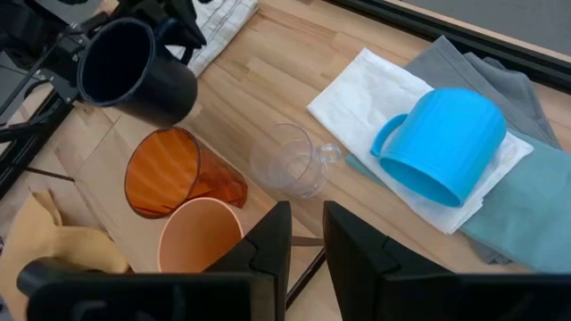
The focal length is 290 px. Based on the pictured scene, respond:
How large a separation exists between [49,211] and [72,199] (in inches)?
1.57

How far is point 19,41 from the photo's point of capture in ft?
1.631

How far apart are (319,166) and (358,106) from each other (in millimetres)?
98

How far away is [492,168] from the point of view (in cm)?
27.4

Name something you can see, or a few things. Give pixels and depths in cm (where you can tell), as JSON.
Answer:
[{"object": "bright blue mug", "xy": [446, 142], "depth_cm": 24.1}, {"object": "small clear glass", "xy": [290, 160]}]

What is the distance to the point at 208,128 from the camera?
0.466 m

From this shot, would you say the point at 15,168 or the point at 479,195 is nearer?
the point at 479,195

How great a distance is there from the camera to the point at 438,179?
235mm

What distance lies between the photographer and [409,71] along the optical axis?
36.1 cm

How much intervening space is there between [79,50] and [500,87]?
74.5cm

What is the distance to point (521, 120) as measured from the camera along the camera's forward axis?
296mm

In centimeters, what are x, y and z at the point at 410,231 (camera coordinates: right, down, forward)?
(13.9, 7.6, 31.5)

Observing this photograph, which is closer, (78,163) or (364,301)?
(364,301)

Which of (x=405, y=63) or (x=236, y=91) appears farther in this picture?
(x=236, y=91)

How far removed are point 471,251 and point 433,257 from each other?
36mm

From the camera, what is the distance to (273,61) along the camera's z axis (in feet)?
1.508

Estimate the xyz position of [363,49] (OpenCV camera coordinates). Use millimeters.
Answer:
(109, -154, 392)

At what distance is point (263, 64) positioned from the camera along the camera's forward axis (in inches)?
18.28
